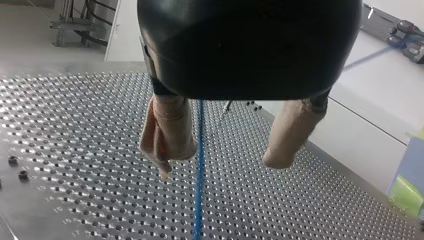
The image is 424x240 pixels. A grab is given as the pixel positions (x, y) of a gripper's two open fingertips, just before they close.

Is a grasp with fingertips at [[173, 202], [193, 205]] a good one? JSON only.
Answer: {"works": false, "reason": "finger_hits_object"}

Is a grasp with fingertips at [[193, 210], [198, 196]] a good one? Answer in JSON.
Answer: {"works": false, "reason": "too_narrow"}

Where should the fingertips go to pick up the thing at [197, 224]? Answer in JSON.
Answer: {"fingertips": [[187, 198], [204, 203]]}

